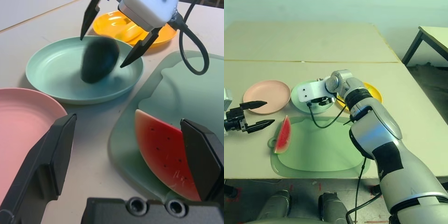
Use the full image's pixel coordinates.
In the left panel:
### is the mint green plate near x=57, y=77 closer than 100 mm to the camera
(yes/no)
no

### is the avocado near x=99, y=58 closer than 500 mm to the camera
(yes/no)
yes

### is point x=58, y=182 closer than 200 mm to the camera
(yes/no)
yes

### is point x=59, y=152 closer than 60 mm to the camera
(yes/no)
no

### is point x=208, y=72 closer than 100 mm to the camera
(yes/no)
no

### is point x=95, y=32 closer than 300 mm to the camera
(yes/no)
no

